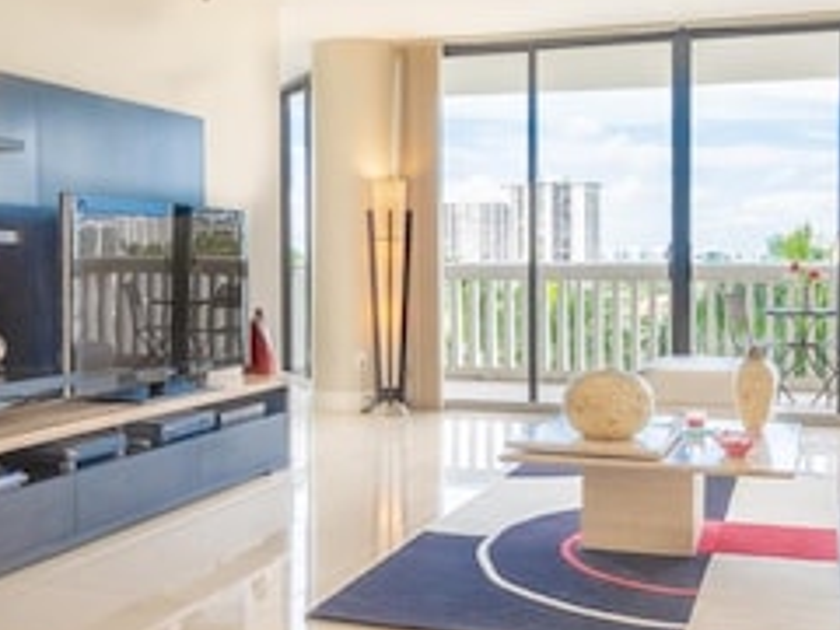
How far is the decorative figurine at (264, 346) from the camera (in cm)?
473.0
